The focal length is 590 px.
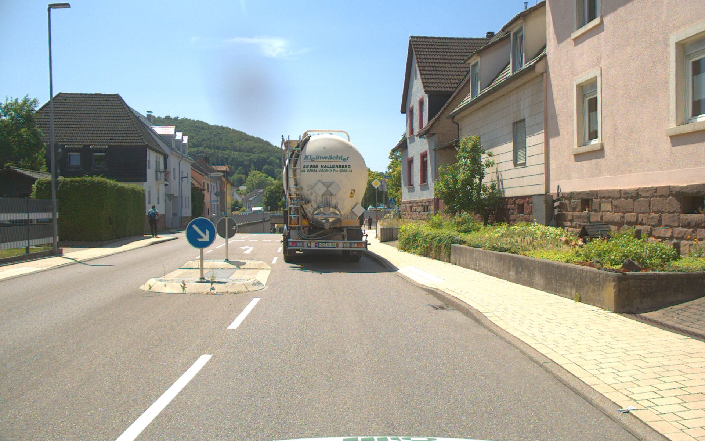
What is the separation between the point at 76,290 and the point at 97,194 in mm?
15476

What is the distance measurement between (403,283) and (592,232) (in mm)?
4182

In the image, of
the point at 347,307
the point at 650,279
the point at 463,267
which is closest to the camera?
the point at 650,279

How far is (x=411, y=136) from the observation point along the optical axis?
35380mm

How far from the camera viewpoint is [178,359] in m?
6.16

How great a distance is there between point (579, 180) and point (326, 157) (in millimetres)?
6817

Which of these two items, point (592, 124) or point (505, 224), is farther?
point (505, 224)

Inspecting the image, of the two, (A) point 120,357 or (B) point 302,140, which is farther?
(B) point 302,140

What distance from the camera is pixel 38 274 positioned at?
14.6m

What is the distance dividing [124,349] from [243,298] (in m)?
3.97

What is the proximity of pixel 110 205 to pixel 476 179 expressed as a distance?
16067 mm

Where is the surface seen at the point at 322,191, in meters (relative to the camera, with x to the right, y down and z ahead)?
(-1.01, -0.67, 16.63)

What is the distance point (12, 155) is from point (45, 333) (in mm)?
31179

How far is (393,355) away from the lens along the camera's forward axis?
6.49m

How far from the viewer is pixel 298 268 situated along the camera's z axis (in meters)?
17.0

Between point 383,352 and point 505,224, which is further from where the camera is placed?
point 505,224

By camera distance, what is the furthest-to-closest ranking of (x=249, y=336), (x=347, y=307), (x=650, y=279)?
(x=347, y=307), (x=650, y=279), (x=249, y=336)

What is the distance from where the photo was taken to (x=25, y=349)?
652cm

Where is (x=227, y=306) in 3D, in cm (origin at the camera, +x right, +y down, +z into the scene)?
(-215, 140, 977)

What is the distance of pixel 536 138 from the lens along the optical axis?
1773 centimetres

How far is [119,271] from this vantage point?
15.5 metres

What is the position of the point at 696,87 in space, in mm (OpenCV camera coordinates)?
(6514, -2377, 11429)

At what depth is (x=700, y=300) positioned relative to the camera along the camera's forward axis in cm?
825
